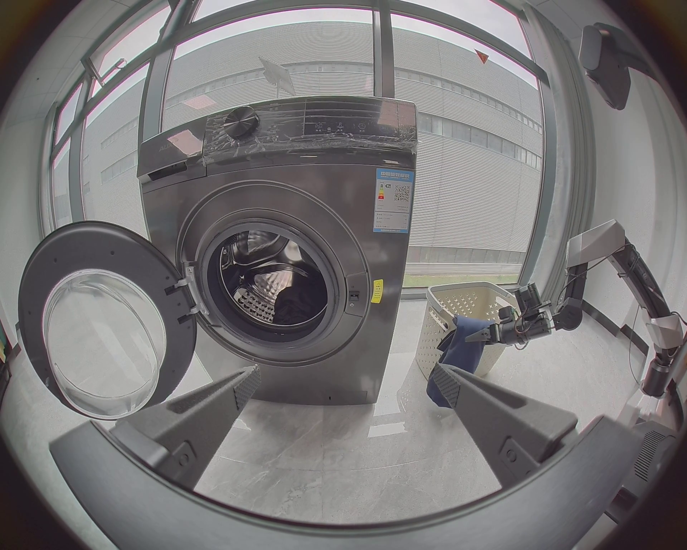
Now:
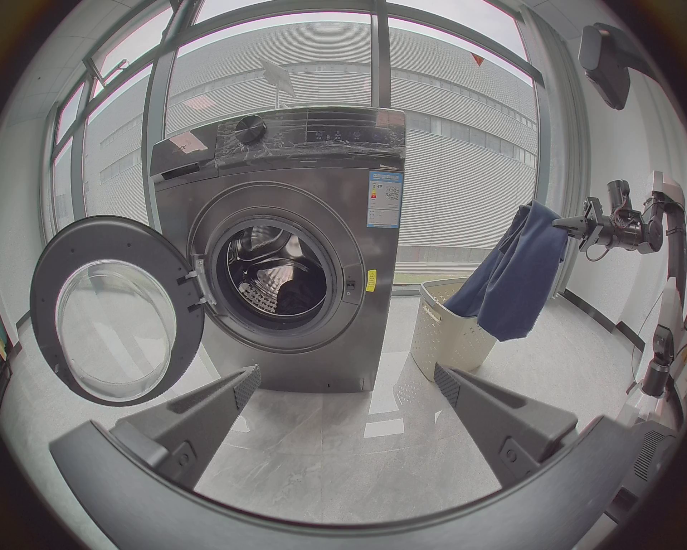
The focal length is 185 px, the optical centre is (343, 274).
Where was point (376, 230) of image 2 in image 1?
[383, 234]
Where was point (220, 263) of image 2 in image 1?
[212, 270]
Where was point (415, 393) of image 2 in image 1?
[420, 404]
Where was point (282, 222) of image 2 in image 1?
[278, 227]
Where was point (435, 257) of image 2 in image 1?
[440, 260]
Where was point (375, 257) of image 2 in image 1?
[381, 265]
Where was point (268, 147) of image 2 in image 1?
[260, 141]
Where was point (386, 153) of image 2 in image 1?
[395, 148]
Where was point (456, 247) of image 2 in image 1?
[461, 250]
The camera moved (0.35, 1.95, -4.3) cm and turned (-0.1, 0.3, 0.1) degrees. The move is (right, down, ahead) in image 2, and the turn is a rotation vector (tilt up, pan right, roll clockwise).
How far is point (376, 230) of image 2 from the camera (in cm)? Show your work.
Match in image 1: (383, 234)
Lens distortion: small
With the camera's turn undone = (383, 234) rotated by (0.1, -0.3, -0.1) degrees = (382, 234)
Parallax in x = 382 - 376 = 6 px, too small to triangulate
Depth: about 36.8 cm
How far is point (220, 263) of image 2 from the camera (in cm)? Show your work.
Match in image 1: (212, 270)
Lens distortion: too large to triangulate
Depth: about 42.7 cm
